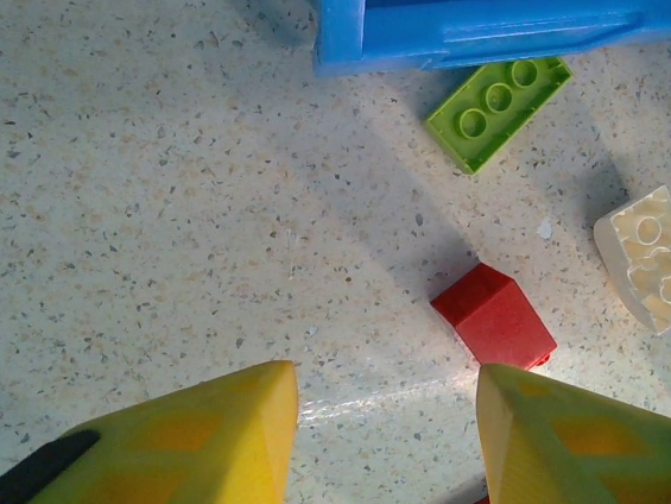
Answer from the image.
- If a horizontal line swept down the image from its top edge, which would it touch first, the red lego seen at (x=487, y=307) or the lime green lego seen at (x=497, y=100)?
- The lime green lego
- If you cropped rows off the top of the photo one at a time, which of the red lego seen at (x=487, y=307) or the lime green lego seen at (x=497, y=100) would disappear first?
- The lime green lego
